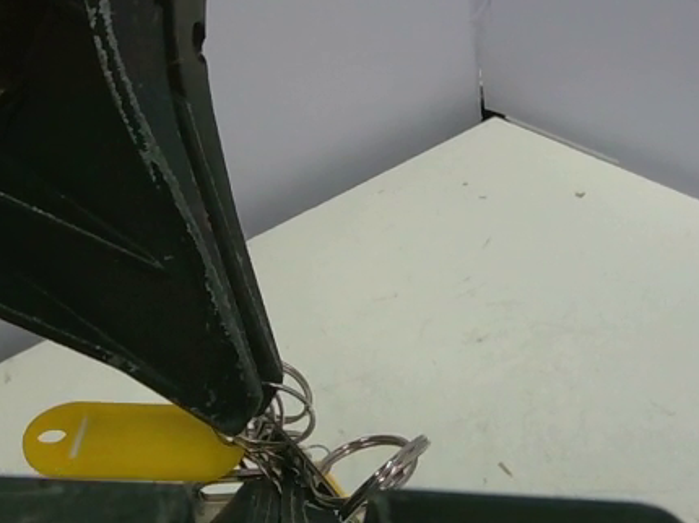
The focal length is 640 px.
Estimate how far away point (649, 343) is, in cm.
48.0
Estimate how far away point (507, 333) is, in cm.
52.0
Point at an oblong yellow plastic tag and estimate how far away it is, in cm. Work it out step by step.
Location: (125, 442)
Opposite edges: (23, 438), (233, 445)
Size in pixels = sqrt((233 - 23)^2 + (445 - 438)^2) = 210 px
Real size ≈ 4.6 cm
Distance from the camera = focal length * real size / size in pixels = 640 * 4.6 / 210 = 14.0 cm
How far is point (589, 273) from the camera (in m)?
0.55
